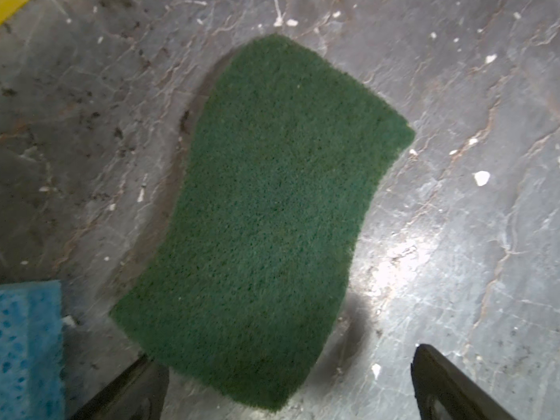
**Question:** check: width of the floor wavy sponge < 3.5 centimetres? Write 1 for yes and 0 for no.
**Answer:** 0

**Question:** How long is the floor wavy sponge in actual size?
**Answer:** Looks like 13.7 centimetres.

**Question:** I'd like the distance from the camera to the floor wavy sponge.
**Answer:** Approximately 11.0 centimetres.

